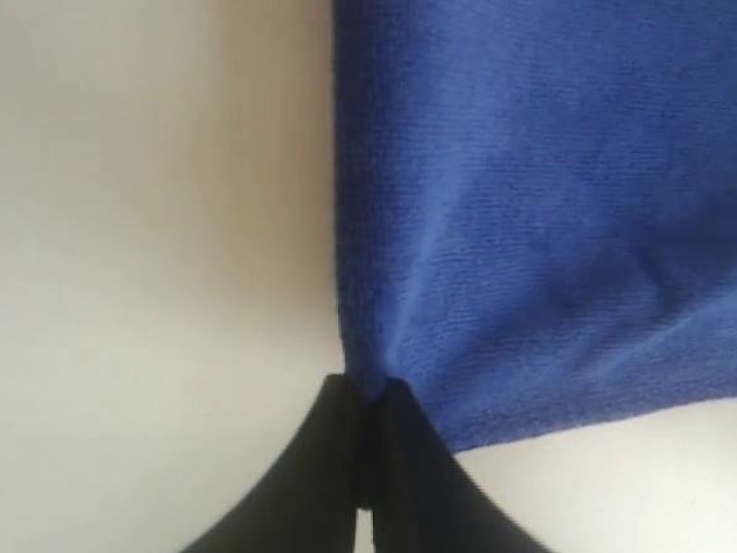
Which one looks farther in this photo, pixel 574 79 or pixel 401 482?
pixel 574 79

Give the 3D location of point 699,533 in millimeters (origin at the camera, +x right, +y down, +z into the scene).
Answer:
(89, 69, 176)

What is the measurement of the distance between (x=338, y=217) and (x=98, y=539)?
0.093m

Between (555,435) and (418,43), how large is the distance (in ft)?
0.333

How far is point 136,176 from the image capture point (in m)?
0.135

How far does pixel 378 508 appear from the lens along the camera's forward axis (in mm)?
94

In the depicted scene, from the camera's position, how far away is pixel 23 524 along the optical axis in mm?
146

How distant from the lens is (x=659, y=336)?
0.507 ft

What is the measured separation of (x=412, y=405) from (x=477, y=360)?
47 millimetres

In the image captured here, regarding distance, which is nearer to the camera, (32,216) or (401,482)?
(401,482)

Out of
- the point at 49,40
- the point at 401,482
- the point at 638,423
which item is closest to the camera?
the point at 401,482

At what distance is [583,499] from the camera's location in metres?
0.168

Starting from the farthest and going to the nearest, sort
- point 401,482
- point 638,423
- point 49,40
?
point 638,423
point 49,40
point 401,482

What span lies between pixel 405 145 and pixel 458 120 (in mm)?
13

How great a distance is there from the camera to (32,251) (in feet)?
0.441

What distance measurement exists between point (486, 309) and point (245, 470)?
69mm

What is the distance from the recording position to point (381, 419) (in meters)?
0.099

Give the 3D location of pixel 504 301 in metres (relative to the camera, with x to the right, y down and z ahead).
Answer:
(0.031, 0.006, 0.147)

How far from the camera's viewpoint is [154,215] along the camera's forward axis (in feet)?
0.449

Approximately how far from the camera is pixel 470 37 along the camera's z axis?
0.131m

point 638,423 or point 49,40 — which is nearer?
point 49,40

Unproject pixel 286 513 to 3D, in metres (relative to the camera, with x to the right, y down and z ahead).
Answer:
(-0.009, 0.027, 0.074)

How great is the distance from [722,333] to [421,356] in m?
0.079
